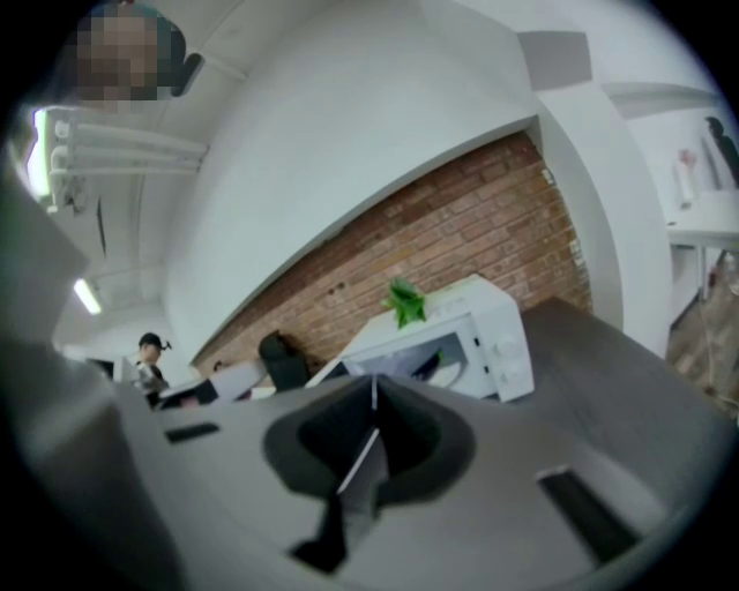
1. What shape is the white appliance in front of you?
It is a rectangular box.
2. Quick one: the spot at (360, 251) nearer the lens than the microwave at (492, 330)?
no
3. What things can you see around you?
I can see a gripper, a white microwave, a green object, a brick wall, ceiling lights, pipes, a white table and some people.
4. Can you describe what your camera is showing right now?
My fisheye view looks past a gripper at a white microwave with a green object on top, in a white room with a brick wall and people in the background.
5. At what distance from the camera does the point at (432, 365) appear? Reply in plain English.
Looking through the camera, the point at (432, 365) is about 48.8 cm away.
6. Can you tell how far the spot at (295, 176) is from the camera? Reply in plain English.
From where the picture was taken, the spot at (295, 176) is about 65.1 cm away.
